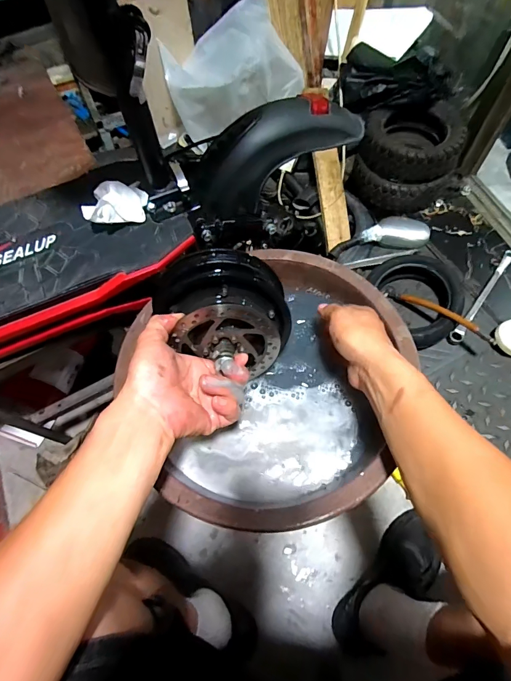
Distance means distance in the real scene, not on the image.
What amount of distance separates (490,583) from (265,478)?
9.90 inches

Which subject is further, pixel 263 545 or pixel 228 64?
pixel 228 64

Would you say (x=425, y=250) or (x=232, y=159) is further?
(x=425, y=250)

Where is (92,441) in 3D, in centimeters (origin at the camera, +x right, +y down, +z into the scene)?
(-14.3, 8.8, 32.9)

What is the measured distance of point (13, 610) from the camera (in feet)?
0.849

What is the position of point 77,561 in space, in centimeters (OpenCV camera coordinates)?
(-13.7, 16.9, 28.8)

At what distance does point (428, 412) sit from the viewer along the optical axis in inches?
13.35

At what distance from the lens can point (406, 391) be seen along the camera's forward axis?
0.358m

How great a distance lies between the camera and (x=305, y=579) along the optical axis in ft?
2.428

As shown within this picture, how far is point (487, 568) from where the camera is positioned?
0.260m

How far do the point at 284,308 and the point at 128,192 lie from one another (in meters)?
0.286

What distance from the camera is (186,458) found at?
46.6 centimetres

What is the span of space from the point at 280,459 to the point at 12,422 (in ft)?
1.730

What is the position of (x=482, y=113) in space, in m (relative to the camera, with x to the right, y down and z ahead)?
(0.577, -0.577, 0.955)

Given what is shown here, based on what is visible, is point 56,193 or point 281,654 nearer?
point 56,193

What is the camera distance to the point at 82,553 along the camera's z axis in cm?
29.1

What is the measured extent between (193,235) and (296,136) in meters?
0.209

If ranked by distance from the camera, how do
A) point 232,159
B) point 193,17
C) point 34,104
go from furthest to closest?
point 193,17 > point 34,104 > point 232,159

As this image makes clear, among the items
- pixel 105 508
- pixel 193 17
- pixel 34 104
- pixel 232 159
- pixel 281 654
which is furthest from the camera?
pixel 193 17

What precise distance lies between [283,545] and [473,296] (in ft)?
2.379

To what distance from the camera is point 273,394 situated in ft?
1.661

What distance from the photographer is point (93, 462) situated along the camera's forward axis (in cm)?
31.9

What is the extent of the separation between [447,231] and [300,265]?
65.9 centimetres
